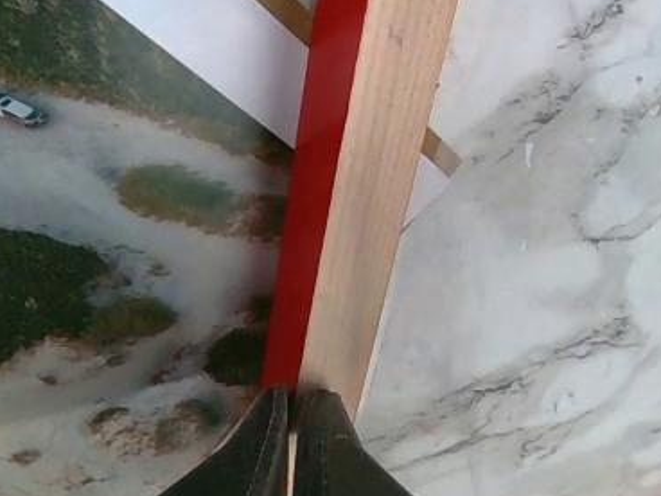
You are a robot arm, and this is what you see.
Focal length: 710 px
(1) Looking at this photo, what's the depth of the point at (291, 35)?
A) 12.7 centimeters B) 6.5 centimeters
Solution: A)
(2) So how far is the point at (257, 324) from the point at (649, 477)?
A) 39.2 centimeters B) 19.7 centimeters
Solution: B)
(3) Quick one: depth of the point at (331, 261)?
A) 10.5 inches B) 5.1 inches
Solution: B)
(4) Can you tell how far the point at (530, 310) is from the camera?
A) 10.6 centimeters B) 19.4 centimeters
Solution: B)
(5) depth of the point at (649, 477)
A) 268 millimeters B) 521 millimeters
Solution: A)
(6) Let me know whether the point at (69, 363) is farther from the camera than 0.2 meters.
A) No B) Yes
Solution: A)
